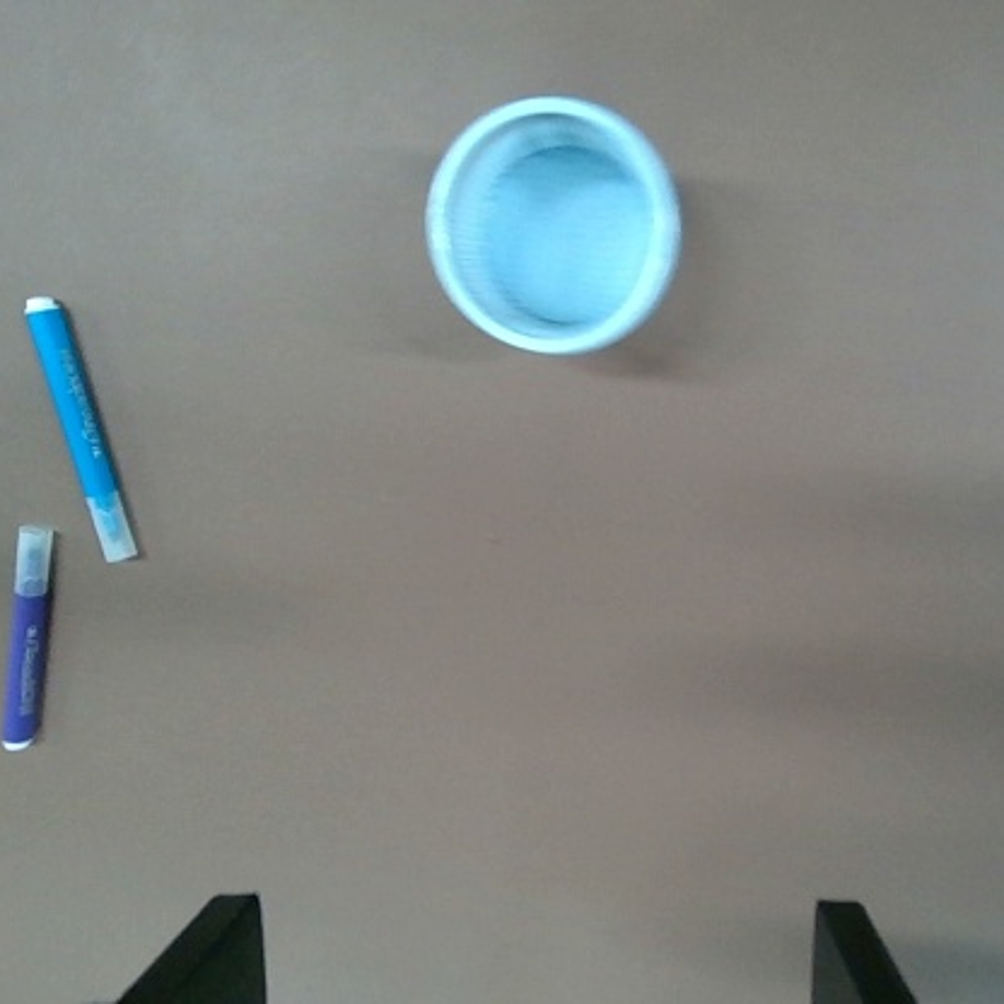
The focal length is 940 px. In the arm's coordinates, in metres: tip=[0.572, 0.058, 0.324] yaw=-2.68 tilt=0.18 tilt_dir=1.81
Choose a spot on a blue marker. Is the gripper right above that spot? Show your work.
Blue marker: at (44, 314)
Going straight down, the gripper lands at: (608, 516)
Offset right in the picture ≈ -0.268 m
Offset up in the picture ≈ 0.104 m
Picture right, in the arm's axes = (cos(yaw), sin(yaw)) = (cos(-2.68), sin(-2.68)) = (-0.895, -0.445)
Picture up, in the arm's axes = (-sin(yaw), cos(yaw)) = (0.445, -0.895)
Move = offset right × picture right + offset up × picture up = -0.268 × (-0.895, -0.445) + 0.104 × (0.445, -0.895) = (0.286, 0.026) m
Goal = tip + move = (0.572, 0.058) + (0.286, 0.026) = (0.858, 0.084) m
Distance to move = √(0.286² + 0.026²) = 0.287 m
Lined up (within 0.02 m)? 0.287 ≥ 0.02, so no
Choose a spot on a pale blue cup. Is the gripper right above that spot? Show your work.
Pale blue cup: at (553, 216)
Going straight down, the gripper lands at: (608, 516)
Offset right in the picture ≈ -0.023 m
Offset up in the picture ≈ 0.143 m
Picture right, in the arm's axes = (cos(yaw), sin(yaw)) = (cos(-2.68), sin(-2.68)) = (-0.895, -0.445)
Picture up, in the arm's axes = (-sin(yaw), cos(yaw)) = (0.445, -0.895)
Move = offset right × picture right + offset up × picture up = -0.023 × (-0.895, -0.445) + 0.143 × (0.445, -0.895) = (0.084, -0.118) m
Goal = tip + move = (0.572, 0.058) + (0.084, -0.118) = (0.656, -0.060) m
Distance to move = √(0.084² + (-0.118)²) = 0.145 m
Lined up (within 0.02 m)? 0.145 ≥ 0.02, so no
